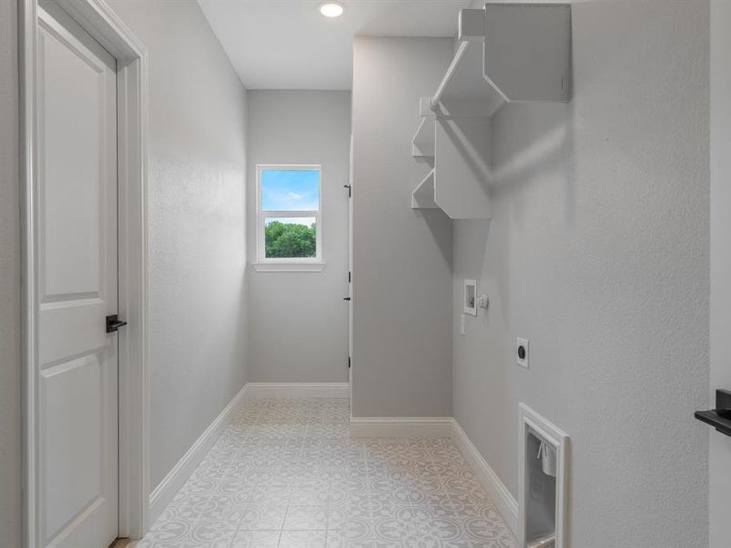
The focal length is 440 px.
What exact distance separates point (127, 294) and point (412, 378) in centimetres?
181

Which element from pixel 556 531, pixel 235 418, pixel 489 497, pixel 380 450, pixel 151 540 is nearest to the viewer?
pixel 556 531

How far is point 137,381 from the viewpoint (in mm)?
1761

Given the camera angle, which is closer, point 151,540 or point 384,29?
point 151,540

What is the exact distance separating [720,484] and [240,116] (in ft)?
11.8

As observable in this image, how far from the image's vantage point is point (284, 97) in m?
3.77

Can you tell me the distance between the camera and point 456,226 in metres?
2.81

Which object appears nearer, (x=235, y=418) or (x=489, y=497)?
(x=489, y=497)

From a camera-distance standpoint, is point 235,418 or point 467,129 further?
point 235,418

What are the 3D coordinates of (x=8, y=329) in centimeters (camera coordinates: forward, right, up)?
(109, -90, -14)

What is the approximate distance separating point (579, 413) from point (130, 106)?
197 centimetres

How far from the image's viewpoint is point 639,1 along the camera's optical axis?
107 centimetres

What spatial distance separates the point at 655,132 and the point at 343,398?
3.24 meters

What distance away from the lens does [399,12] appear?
8.51 feet

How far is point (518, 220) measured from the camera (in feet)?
5.88

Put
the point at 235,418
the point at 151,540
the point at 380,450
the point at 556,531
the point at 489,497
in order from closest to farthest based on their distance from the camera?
the point at 556,531 < the point at 151,540 < the point at 489,497 < the point at 380,450 < the point at 235,418

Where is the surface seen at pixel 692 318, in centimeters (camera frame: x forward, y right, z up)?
(90, 67, -9)

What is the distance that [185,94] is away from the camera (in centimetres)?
228

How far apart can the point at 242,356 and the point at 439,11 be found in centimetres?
284

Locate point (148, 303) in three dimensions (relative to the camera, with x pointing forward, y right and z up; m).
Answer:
(1.82, -0.91, -0.13)

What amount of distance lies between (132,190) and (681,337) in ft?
6.13

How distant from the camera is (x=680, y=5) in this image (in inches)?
36.7

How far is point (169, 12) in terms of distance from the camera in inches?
81.9
